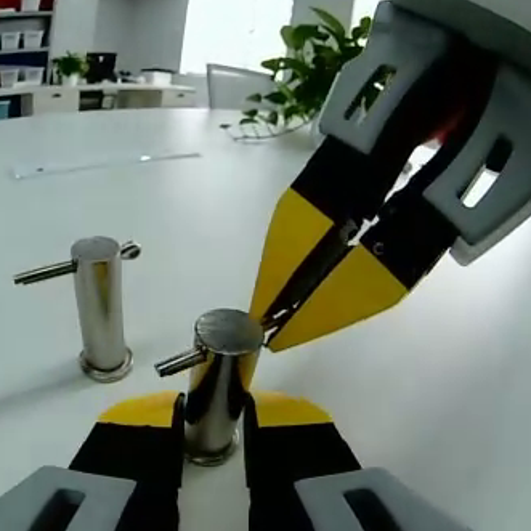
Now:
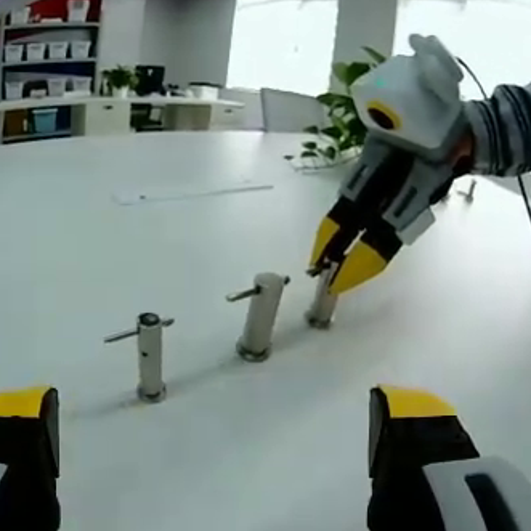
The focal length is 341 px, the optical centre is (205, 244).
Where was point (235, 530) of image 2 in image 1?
out of view
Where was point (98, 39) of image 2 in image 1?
[51, 28]
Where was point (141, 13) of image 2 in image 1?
[96, 1]
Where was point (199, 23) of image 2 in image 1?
[154, 9]
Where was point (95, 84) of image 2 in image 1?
[46, 73]
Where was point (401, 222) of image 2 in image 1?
moved
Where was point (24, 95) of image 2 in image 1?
out of view
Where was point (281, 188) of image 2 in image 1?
[210, 157]
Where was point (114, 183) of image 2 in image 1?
[18, 159]
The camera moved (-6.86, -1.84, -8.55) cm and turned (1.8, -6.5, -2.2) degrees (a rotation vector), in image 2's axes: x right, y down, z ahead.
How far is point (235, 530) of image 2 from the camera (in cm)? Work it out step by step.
Match in image 1: out of view, so can't triangulate
Estimated depth ≈ 12.3 cm
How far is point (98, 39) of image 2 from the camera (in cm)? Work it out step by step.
Match in image 1: (51, 28)
Lens distortion: too large to triangulate
Estimated depth ≈ 428.9 cm
